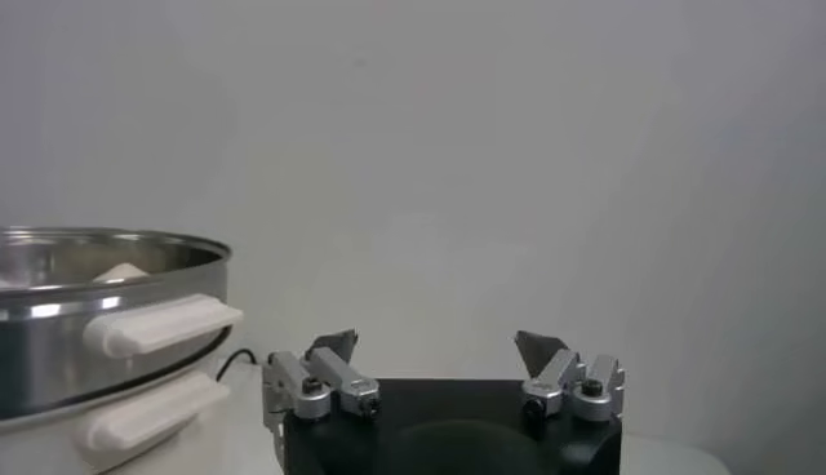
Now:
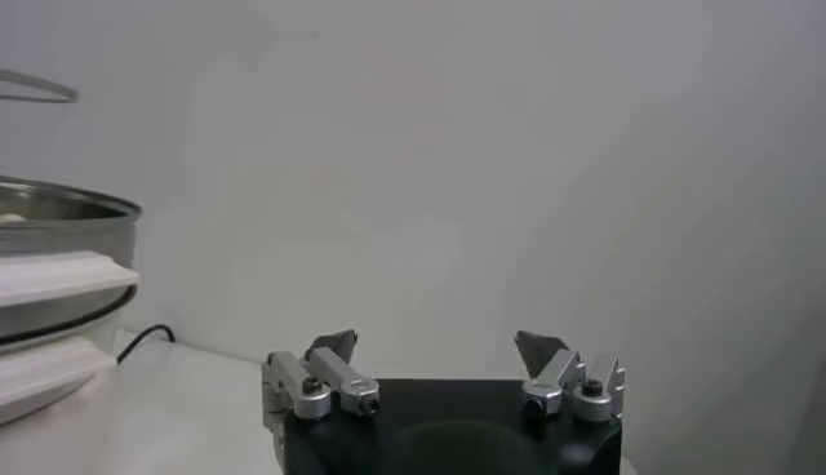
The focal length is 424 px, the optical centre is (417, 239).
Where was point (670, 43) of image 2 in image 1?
[722, 24]
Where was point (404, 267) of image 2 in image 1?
[467, 277]
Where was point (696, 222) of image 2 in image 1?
[768, 206]
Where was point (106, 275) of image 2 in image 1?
[220, 315]
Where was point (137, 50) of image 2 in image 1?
[199, 97]
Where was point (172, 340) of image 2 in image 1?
[253, 362]
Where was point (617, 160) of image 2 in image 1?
[675, 151]
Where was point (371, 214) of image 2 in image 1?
[429, 228]
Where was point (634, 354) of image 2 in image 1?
[712, 346]
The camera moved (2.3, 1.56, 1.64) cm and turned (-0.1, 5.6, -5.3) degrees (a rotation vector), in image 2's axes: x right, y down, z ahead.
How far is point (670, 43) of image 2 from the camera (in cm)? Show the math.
In image 1: (722, 24)
Lens distortion: small
Without the rotation = (722, 24) rotated by (0.1, -5.6, 5.3) degrees = (680, 62)
Disparity in y = 62 − 43 = 19 px
Pixels from centre = 62 − 239 = -177 px
Depth = (focal length × move down − pixels from centre × move ahead) ÷ disparity = (424 × 1.56 − (-177) × 1.64) ÷ 19 = (661.44 − (-290.28)) ÷ 19 = 951.72 ÷ 19 = 50.1 cm
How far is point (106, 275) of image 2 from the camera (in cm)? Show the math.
In image 1: (220, 315)
Lens distortion: small
Without the rotation = (220, 315) rotated by (0.1, -5.6, 5.3) degrees = (161, 297)
Disparity in x = 161 − 106 = 55 px
Pixels from centre = 161 − 417 = -256 px
Depth = (focal length × move right − pixels from centre × move ahead) ÷ disparity = (424 × 2.3 − (-256) × 1.64) ÷ 55 = (975.2 − (-419.84)) ÷ 55 = 1395.04 ÷ 55 = 25.4 cm
